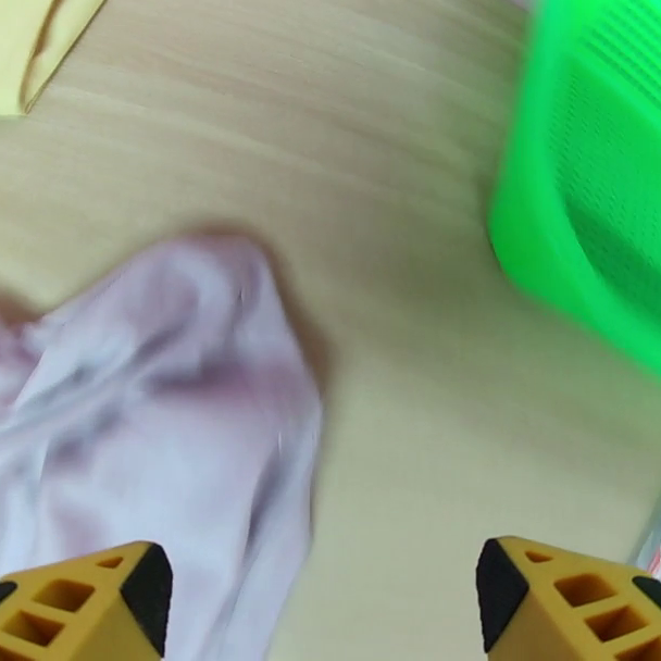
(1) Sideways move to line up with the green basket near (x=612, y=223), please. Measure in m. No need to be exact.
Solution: 0.18 meters to the right.
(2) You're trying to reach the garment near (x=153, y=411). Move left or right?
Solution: Left.
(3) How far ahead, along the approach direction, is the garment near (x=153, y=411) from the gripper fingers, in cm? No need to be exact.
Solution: 11 centimeters.
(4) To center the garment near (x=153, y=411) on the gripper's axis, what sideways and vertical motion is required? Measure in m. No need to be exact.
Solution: 0.08 meters to the left, 0.04 meters down.
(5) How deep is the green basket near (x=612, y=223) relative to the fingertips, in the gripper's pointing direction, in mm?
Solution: 189 millimeters.
